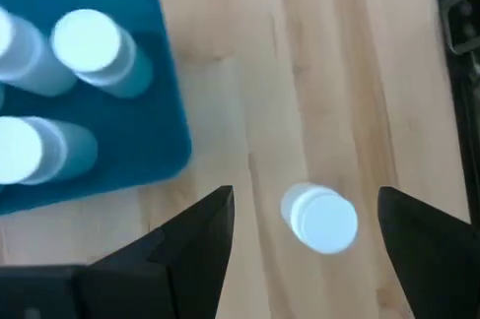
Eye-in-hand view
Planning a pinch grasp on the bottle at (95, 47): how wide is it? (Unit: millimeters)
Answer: 37 mm, roughly.
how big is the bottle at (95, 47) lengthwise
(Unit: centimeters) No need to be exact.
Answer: Around 8 cm, longest side.
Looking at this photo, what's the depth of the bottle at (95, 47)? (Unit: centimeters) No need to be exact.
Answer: The camera is 18 cm from the bottle at (95, 47).
